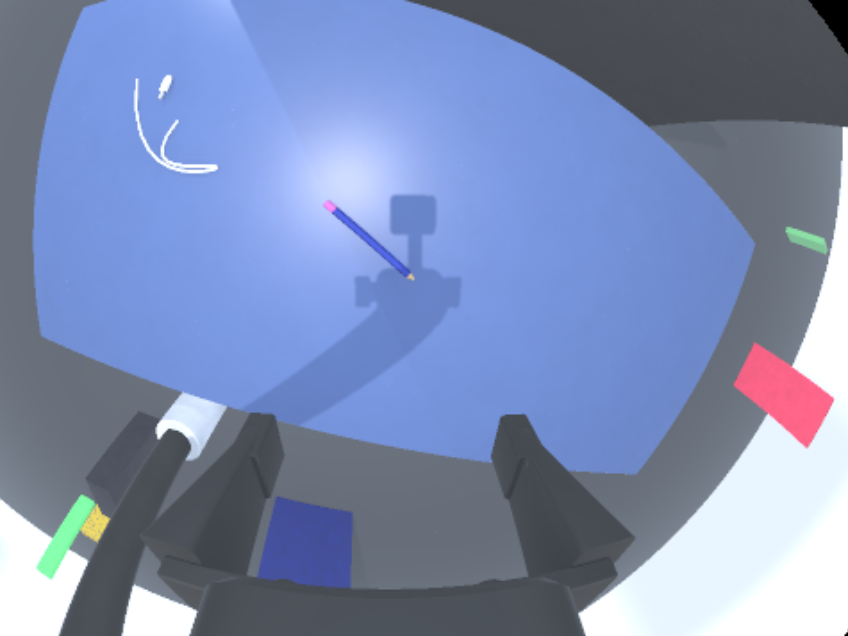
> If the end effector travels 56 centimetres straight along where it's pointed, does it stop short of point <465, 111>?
no
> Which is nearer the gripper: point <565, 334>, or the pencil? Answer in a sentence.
Of point <565, 334> and the pencil, the fingers are closer to the pencil.
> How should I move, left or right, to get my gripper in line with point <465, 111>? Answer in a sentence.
To grasp point <465, 111>, the jaws have to slide right.
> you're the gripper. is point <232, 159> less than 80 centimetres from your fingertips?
yes
